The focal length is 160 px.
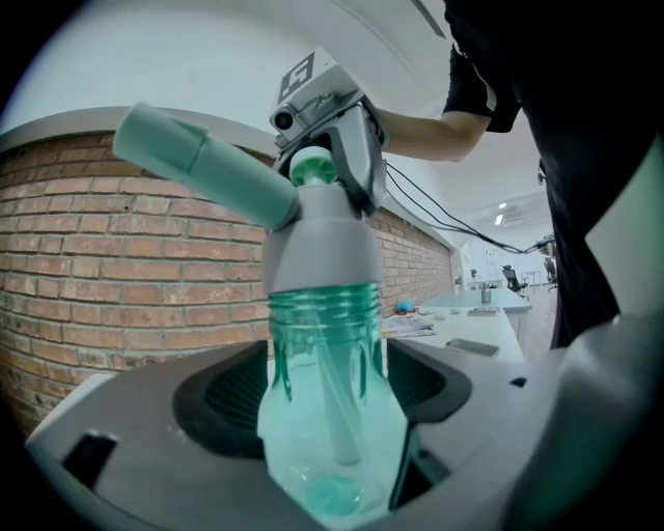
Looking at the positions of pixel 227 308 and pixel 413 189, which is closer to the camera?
pixel 227 308

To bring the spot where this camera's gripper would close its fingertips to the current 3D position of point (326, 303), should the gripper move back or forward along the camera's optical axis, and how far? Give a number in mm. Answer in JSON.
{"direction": "back", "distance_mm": 43}

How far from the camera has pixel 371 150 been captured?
0.072 meters

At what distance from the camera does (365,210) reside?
0.252 ft

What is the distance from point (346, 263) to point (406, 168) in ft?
4.851

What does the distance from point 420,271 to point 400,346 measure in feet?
4.785

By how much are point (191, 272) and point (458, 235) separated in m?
3.540

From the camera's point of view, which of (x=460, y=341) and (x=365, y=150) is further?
(x=460, y=341)

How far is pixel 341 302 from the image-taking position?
6.8cm

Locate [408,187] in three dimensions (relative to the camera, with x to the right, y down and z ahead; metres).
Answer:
(0.595, -0.601, 1.039)

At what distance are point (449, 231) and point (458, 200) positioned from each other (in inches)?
33.58

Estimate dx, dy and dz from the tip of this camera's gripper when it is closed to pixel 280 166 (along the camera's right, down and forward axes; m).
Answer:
(-0.055, -0.150, 0.022)

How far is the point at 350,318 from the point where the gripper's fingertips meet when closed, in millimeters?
51

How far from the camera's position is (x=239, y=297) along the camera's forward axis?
40.9 cm

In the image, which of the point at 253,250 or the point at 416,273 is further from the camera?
the point at 416,273

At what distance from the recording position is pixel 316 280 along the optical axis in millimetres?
66

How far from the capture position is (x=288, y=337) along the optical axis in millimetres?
66

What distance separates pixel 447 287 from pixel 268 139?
263.1cm

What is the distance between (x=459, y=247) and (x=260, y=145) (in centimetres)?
328.3

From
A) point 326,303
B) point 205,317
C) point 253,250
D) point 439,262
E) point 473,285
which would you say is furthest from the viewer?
point 473,285

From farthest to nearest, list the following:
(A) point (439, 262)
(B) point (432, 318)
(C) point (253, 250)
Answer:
(A) point (439, 262)
(B) point (432, 318)
(C) point (253, 250)

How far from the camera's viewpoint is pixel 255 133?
360 mm

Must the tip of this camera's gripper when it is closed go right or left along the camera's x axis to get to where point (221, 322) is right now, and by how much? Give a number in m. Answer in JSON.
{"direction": "left", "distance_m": 0.305}

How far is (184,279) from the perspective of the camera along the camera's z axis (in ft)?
1.051

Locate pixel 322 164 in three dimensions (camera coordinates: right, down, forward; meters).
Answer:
(-0.005, -0.065, 0.089)

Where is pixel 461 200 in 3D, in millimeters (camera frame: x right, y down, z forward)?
(2346, -1176, 2186)

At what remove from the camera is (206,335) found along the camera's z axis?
0.335 m
